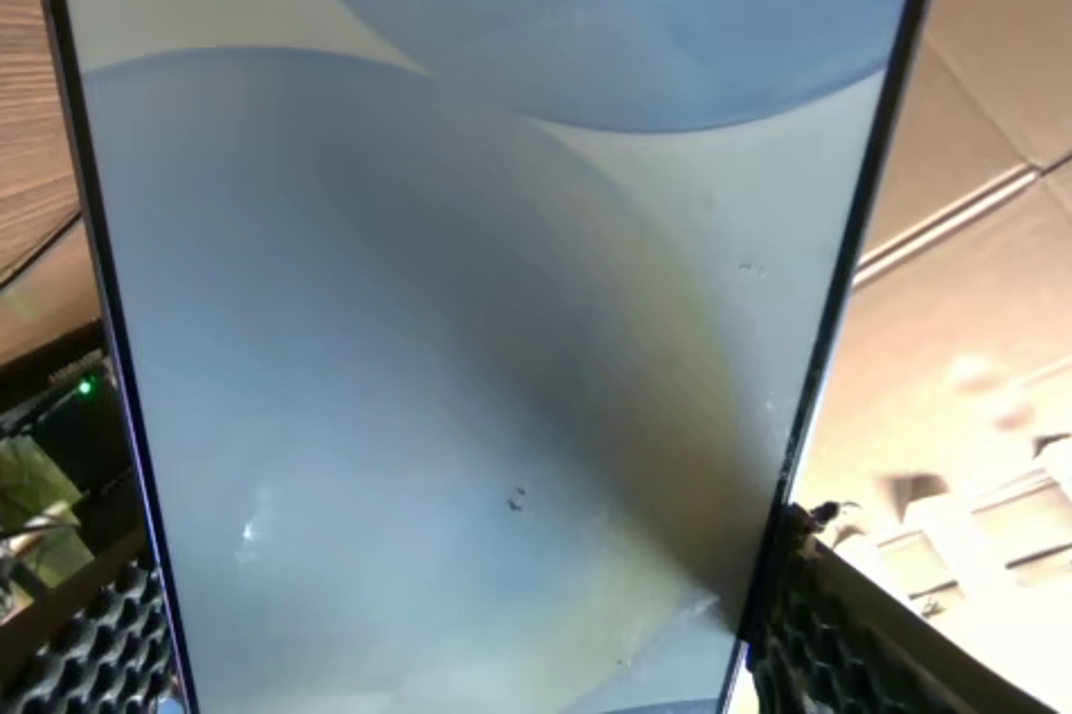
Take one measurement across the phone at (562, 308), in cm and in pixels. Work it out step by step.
Physical span ≈ 7.6 cm
Edges: (104, 308), (838, 308)
Span in the image = 838 − 104 = 734 px
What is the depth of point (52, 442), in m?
0.472
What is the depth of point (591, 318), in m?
0.075
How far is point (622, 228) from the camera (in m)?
0.072
